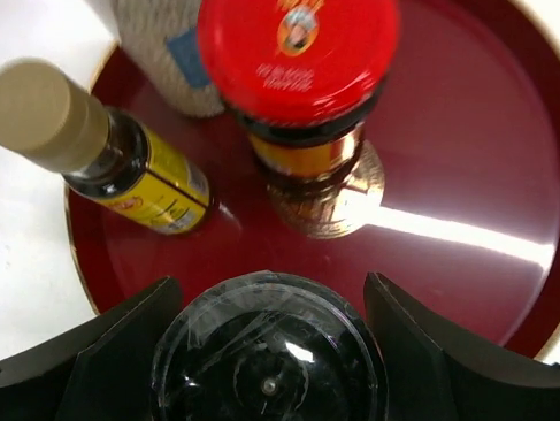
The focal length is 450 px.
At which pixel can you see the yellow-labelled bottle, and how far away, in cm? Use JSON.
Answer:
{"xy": [101, 148], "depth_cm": 15.3}

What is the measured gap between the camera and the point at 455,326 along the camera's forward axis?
9.6 cm

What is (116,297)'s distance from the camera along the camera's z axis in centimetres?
26.5

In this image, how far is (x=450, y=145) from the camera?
0.274 metres

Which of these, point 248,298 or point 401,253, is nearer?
point 248,298

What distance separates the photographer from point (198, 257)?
27.3cm

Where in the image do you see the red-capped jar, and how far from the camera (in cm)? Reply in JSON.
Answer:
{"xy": [297, 35], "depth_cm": 14.4}

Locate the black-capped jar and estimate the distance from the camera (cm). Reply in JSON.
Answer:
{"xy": [268, 367], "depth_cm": 10.7}

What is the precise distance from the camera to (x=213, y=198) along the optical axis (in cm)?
27.3

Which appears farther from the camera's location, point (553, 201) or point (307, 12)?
point (553, 201)

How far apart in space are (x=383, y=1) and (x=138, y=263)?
0.201m

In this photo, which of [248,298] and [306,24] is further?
[306,24]

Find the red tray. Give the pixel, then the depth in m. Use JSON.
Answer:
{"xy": [469, 176], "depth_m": 0.270}

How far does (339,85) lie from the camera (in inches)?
5.54

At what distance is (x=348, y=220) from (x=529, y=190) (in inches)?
4.27

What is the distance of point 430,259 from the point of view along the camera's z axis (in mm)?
263

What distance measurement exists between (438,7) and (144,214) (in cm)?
22.3

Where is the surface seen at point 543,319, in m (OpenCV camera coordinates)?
(0.144, 0.059, 0.241)

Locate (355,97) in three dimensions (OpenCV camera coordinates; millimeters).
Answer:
(24, -35, 142)

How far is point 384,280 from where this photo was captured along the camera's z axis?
0.446 feet

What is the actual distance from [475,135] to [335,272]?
119 millimetres
